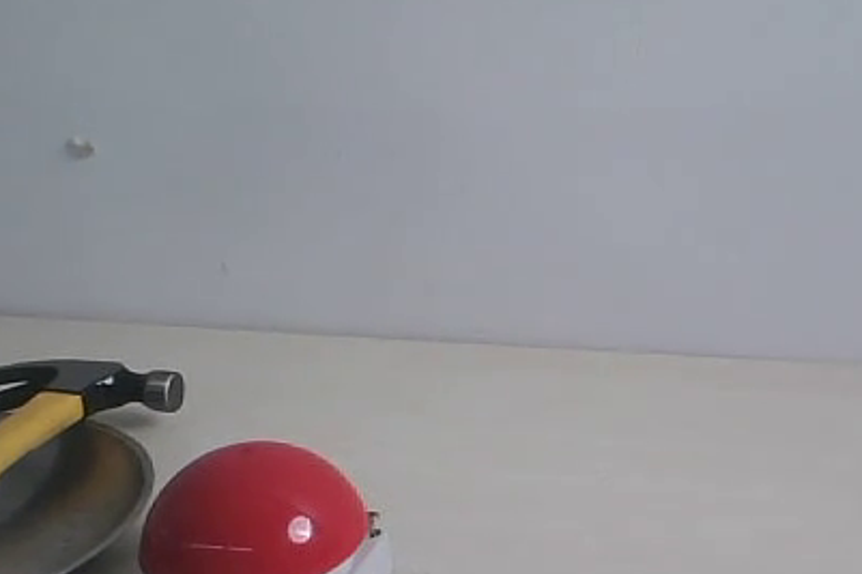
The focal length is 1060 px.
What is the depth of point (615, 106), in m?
0.644
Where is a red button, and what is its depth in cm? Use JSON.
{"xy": [259, 517], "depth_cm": 42.5}
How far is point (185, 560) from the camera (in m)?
0.421
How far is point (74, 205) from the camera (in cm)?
75.5
